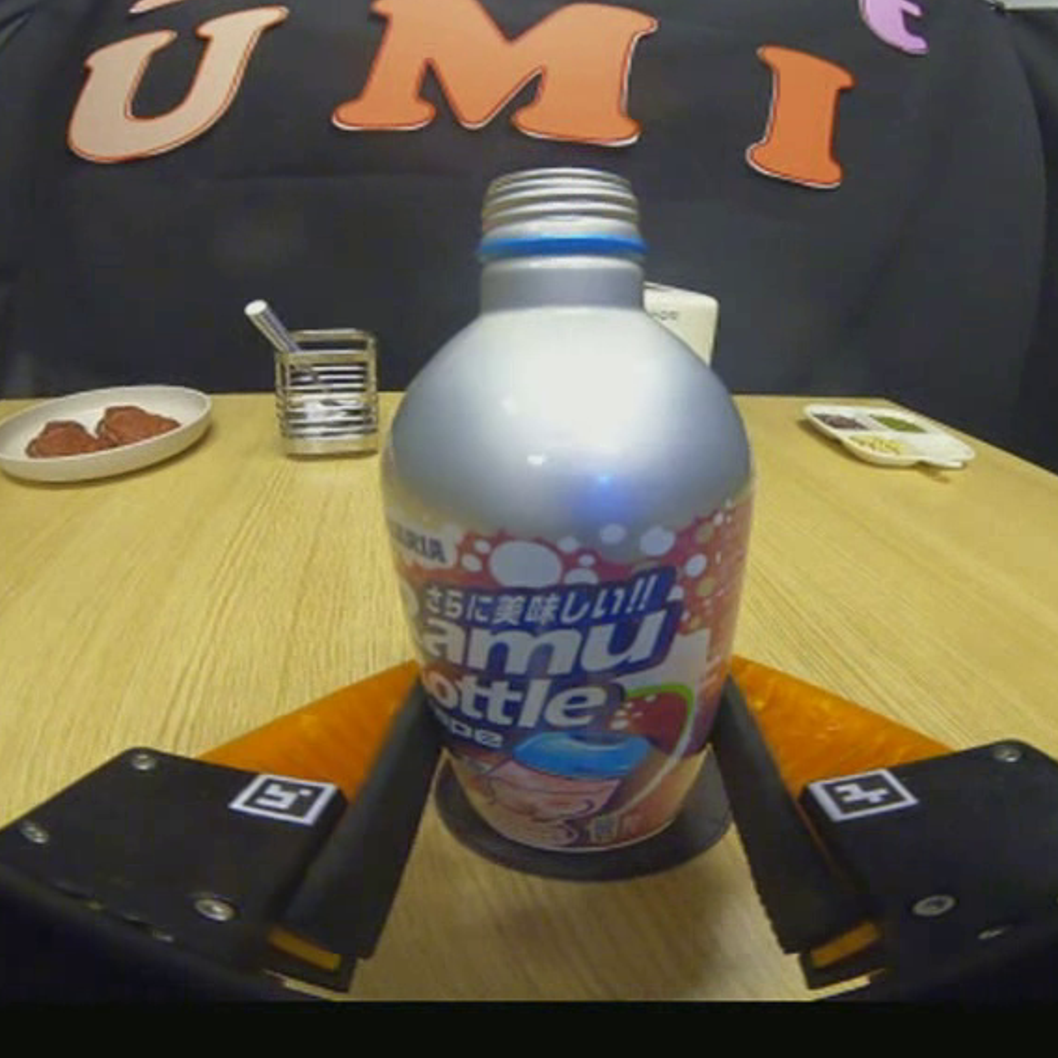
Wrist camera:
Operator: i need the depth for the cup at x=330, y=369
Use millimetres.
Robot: 388 millimetres.
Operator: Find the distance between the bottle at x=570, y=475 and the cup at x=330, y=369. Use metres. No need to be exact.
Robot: The distance is about 0.35 metres.
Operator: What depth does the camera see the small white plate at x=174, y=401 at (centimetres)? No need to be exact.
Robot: Close to 43 centimetres.
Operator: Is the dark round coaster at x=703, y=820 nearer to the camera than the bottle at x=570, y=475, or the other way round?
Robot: Closer: the bottle
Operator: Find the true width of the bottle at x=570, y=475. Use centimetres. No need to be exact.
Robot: My estimate is 6 centimetres.
